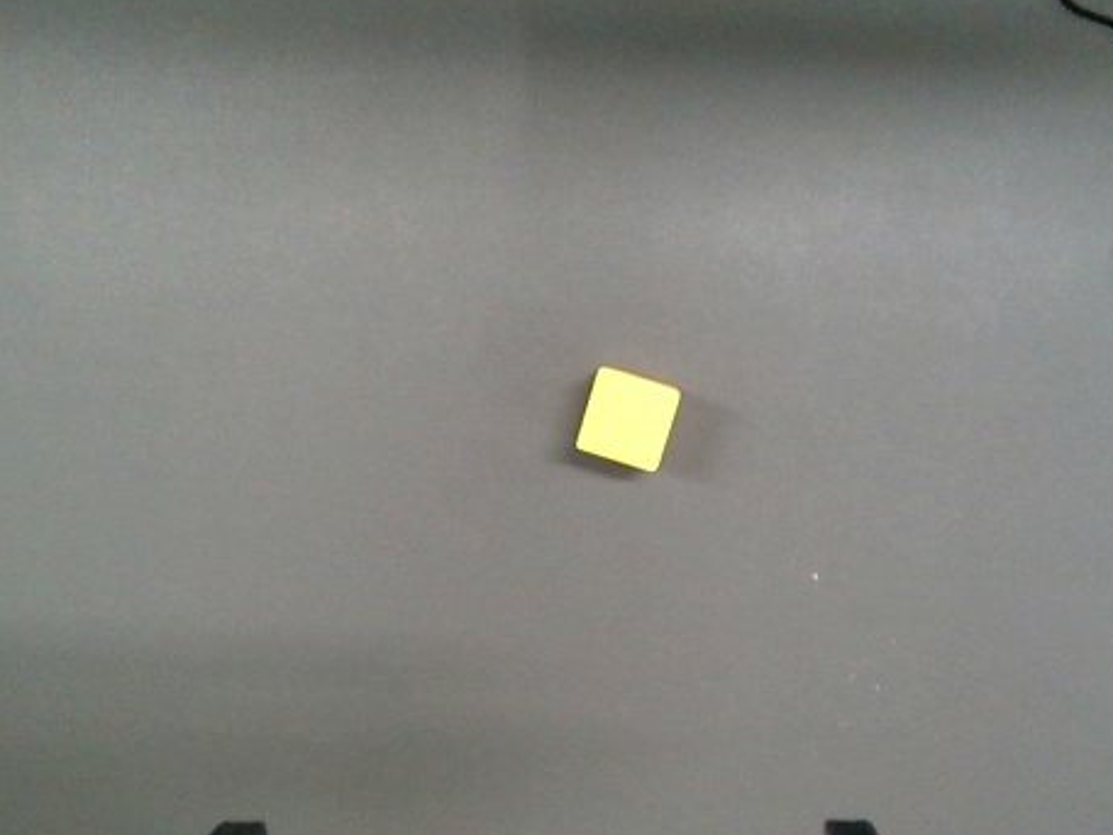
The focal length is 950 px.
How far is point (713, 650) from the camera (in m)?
0.625
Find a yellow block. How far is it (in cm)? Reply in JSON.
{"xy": [628, 413], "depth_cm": 55.2}
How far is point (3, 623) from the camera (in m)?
0.644
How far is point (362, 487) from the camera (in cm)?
61.7
